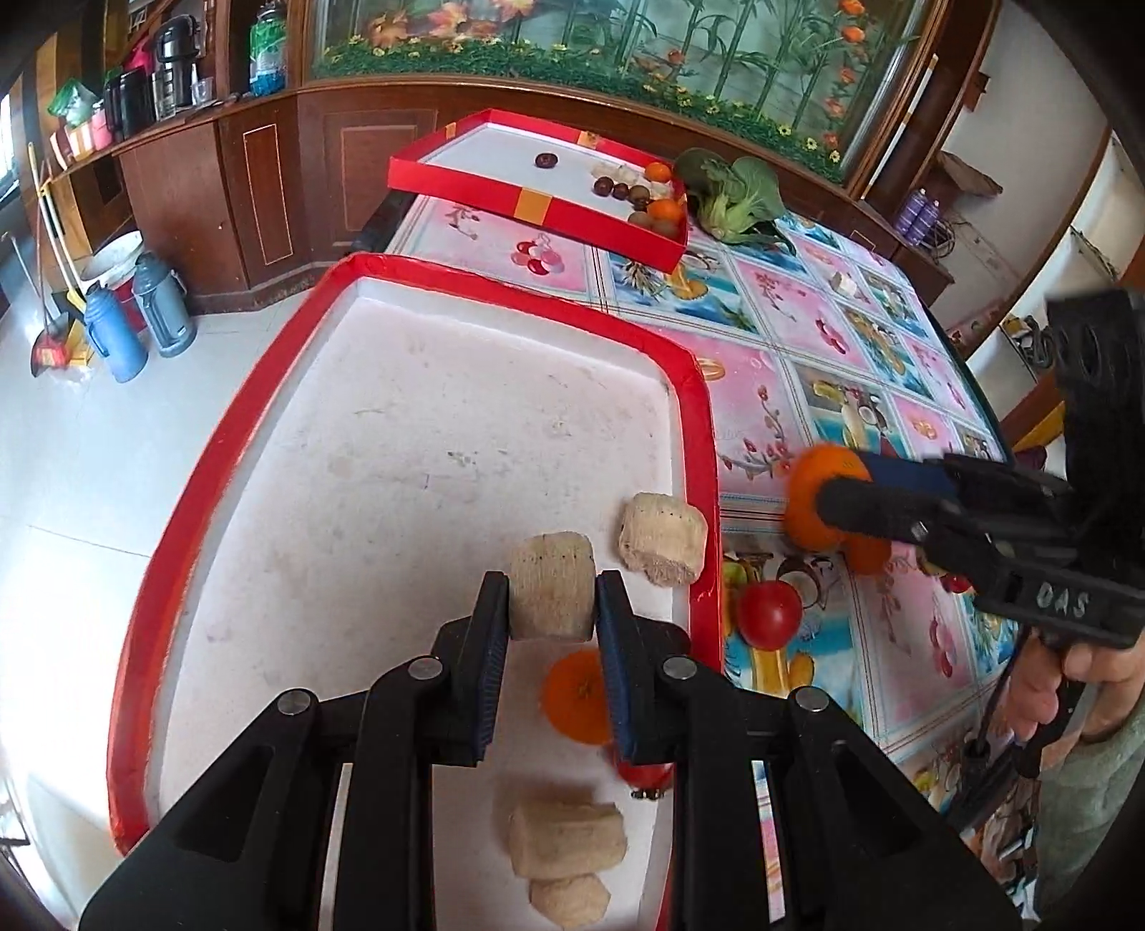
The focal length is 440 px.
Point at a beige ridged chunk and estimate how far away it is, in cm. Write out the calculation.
Pixel: (553, 586)
Opposite edges: (509, 587), (595, 587)
Size in pixels = 595 - 509 = 86 px
Physical size ~ 2.1 cm
Depth = focal length * physical size / size in pixels = 440 * 2.1 / 86 = 10.7 cm
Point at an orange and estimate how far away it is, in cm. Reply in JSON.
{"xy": [578, 697], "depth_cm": 12.5}
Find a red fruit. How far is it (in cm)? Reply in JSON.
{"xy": [645, 774], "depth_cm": 12.0}
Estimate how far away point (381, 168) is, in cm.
100.6
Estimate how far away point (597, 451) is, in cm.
21.2
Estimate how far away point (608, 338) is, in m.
0.235
